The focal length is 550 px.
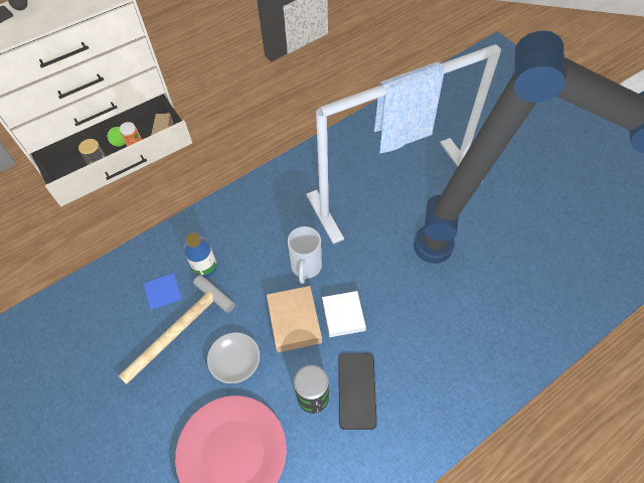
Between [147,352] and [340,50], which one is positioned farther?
[340,50]

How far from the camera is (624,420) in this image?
177.0 cm

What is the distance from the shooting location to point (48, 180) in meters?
2.055

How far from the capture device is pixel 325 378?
40.98 inches

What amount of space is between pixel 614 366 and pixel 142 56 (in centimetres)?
197.9

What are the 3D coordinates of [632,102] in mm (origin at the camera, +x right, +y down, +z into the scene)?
(478, -215, 843)

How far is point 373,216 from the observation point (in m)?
1.368

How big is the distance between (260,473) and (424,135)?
79.3cm

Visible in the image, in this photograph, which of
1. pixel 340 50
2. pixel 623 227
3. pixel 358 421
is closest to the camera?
pixel 358 421

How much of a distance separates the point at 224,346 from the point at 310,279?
24.9 centimetres

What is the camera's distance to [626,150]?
4.780ft

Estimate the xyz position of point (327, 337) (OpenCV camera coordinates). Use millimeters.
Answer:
(12, 213, 1211)

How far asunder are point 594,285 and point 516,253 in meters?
0.184

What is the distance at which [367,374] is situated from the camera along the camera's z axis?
3.800 ft

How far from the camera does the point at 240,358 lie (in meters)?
1.186

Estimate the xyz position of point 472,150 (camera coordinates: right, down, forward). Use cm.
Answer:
(27.2, -16.5, 99.1)

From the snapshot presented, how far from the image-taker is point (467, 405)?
1130 millimetres

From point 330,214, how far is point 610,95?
69.1 centimetres

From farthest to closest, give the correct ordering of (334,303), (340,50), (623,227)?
(340,50) → (623,227) → (334,303)

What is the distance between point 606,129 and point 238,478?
1286mm

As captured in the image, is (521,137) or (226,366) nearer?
(226,366)

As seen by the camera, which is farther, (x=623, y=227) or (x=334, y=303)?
(x=623, y=227)

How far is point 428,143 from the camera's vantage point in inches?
58.42
